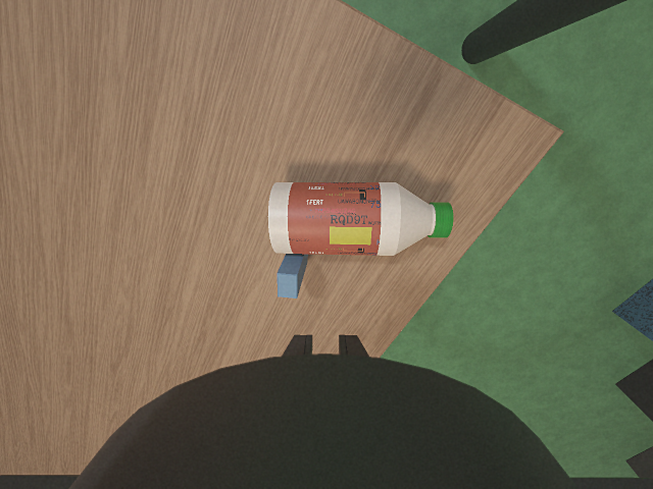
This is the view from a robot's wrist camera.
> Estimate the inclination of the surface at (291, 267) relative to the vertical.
0 degrees
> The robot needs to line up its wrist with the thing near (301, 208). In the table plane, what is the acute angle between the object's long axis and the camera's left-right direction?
1 degree
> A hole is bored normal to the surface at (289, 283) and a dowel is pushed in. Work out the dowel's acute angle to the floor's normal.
0 degrees
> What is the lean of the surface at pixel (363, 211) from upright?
59 degrees
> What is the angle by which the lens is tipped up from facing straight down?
26 degrees
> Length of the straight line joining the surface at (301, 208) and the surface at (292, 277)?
0.057 m
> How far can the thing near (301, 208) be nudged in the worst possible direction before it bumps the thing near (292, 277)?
0.004 m
